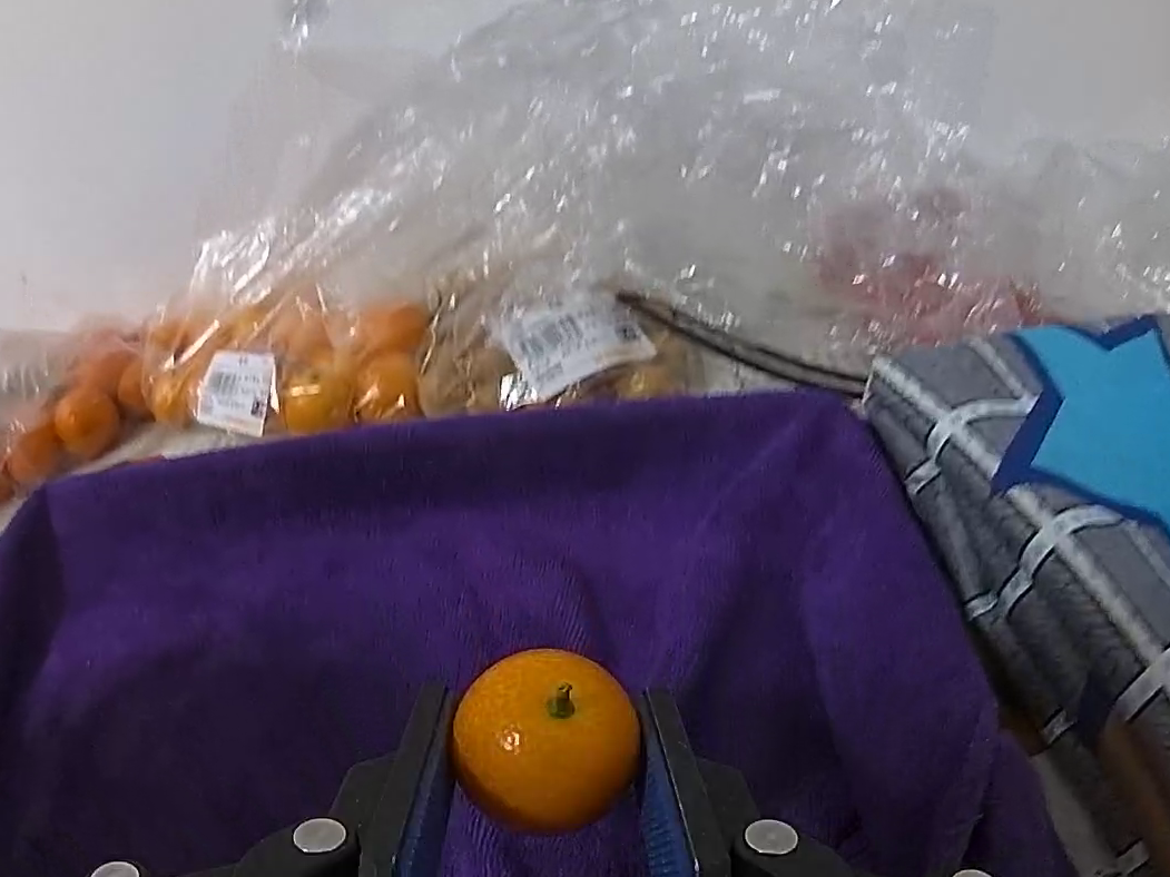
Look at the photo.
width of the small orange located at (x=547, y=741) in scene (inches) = 1
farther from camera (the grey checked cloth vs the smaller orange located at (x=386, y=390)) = smaller orange
